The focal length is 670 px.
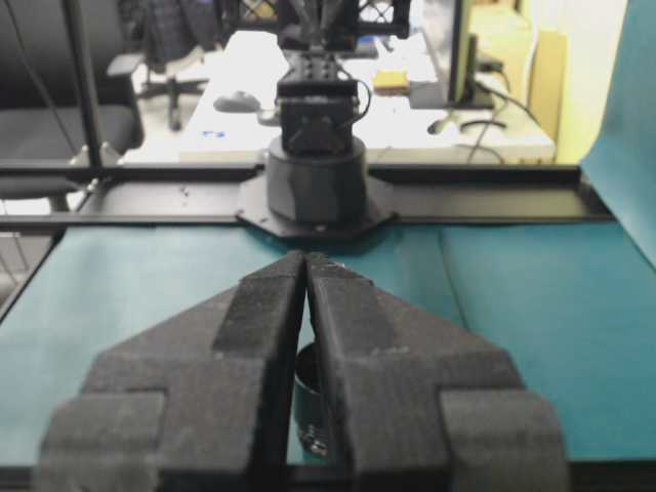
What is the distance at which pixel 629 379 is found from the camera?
1.500ft

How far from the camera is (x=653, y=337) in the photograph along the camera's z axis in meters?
0.50

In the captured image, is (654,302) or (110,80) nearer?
(654,302)

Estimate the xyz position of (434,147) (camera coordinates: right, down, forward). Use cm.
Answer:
(16.8, -16.7, 101.8)

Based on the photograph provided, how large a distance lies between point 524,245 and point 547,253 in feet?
0.07

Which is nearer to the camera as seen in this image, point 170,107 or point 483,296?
point 483,296

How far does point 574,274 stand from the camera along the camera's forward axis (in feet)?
1.91

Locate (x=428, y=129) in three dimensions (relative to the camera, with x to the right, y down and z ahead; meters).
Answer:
(0.170, -0.205, 1.079)

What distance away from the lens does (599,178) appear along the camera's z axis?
715 mm

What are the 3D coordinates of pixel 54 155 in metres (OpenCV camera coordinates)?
(-0.602, -0.226, 1.489)

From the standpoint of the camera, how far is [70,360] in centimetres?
47.6

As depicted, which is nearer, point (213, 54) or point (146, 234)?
point (146, 234)

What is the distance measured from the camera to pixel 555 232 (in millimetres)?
653

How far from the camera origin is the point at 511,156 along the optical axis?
41.32 inches

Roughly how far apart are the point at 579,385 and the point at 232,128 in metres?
0.78

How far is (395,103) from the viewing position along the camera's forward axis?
121.4 cm

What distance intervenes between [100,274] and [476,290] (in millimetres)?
320

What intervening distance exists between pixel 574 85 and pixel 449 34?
1.04m

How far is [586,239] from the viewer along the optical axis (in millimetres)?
640

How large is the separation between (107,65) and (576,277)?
149.2cm

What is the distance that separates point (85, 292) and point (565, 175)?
0.53m

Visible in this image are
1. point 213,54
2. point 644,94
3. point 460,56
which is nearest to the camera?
point 644,94

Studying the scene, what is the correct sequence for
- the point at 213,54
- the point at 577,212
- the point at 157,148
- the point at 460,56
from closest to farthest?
the point at 577,212 → the point at 460,56 → the point at 157,148 → the point at 213,54
